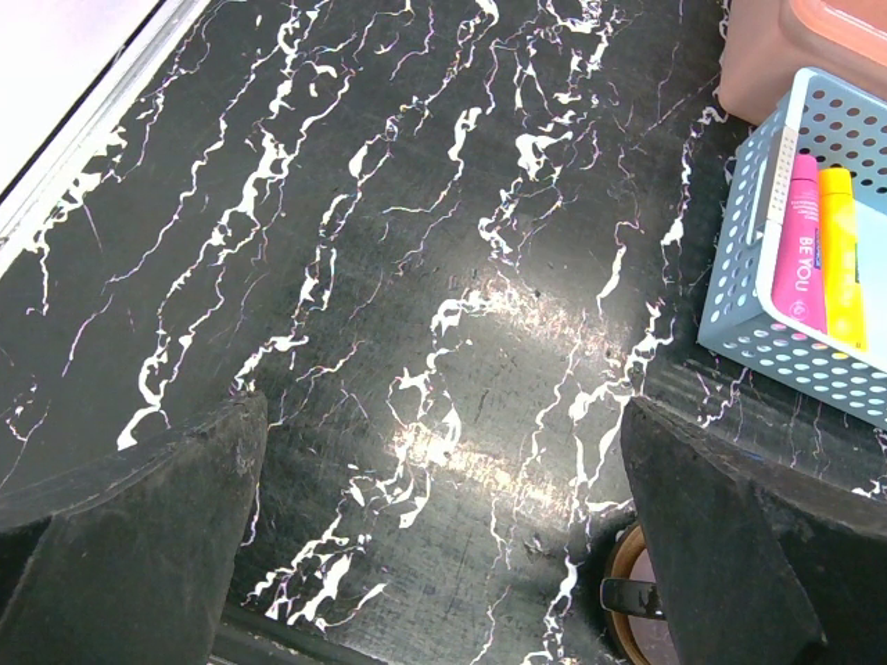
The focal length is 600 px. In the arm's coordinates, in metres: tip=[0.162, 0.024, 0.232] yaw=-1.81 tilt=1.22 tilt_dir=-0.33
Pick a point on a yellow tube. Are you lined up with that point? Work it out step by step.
Yellow tube: at (839, 215)
Where the gripper would land if lowered vertically: (364, 486)
Error right in the image ≈ 0.350 m
Error up in the image ≈ 0.205 m
Image right, in the arm's axes = (cos(yaw), sin(yaw)) = (cos(-1.81), sin(-1.81)) = (-0.237, -0.972)
Image up, in the arm's axes = (-sin(yaw), cos(yaw)) = (0.972, -0.237)
Move = error right × image right + error up × image up = 0.350 × (-0.237, -0.972) + 0.205 × (0.972, -0.237) = (0.116, -0.389) m
Goal = tip + move = (0.162, 0.024) + (0.116, -0.389) = (0.278, -0.365) m
Distance to move = √(0.116² + (-0.389)²) = 0.406 m
Lined up (within 0.02 m)? 0.406 ≥ 0.02, so no
